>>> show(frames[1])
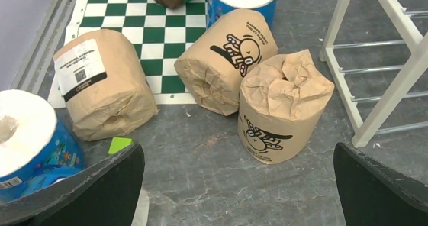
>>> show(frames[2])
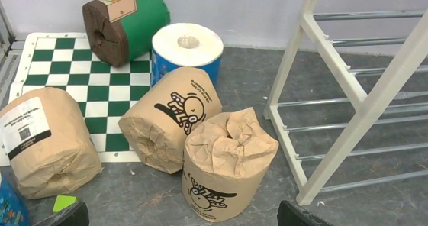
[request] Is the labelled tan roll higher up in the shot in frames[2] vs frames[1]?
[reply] no
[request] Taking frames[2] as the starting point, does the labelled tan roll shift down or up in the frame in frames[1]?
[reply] up
